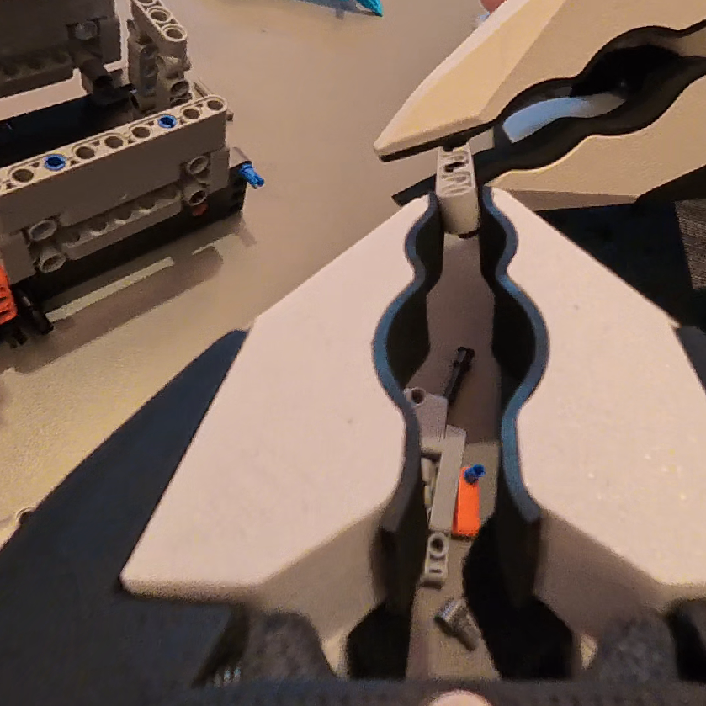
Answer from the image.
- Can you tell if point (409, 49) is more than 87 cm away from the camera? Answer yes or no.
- no
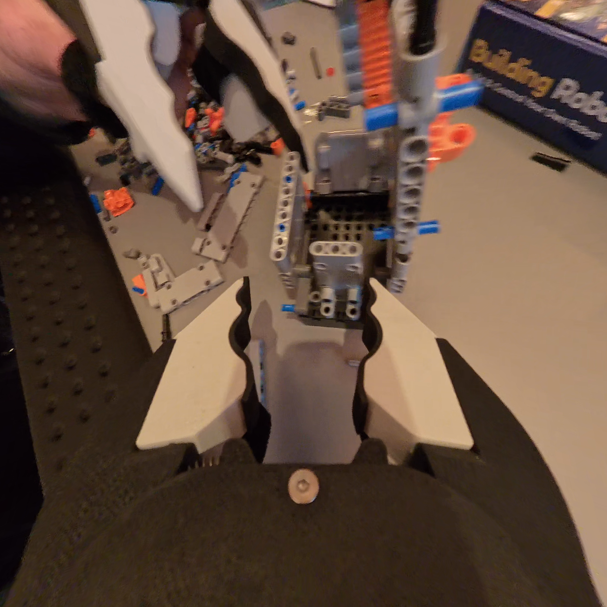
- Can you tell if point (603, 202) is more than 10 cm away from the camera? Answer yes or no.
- yes
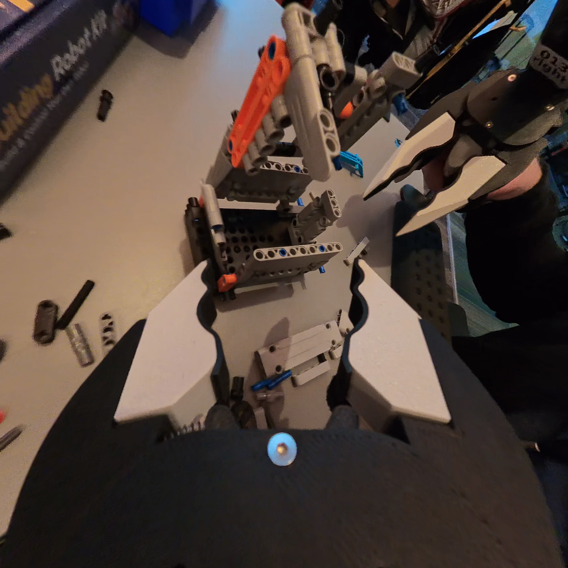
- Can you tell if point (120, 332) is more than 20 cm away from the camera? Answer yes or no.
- no
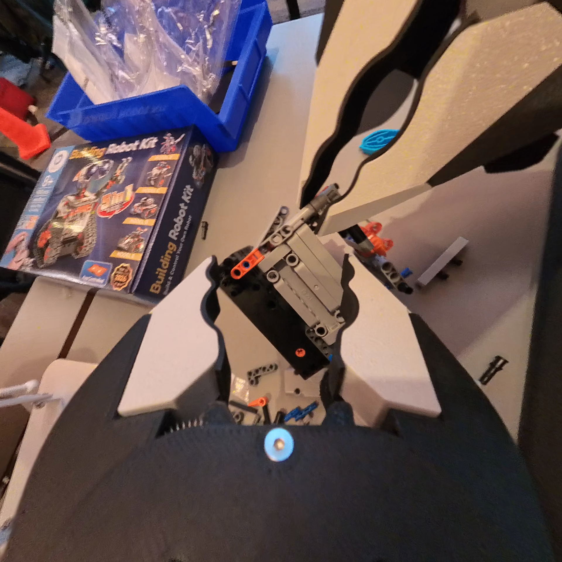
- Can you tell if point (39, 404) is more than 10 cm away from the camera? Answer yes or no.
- yes
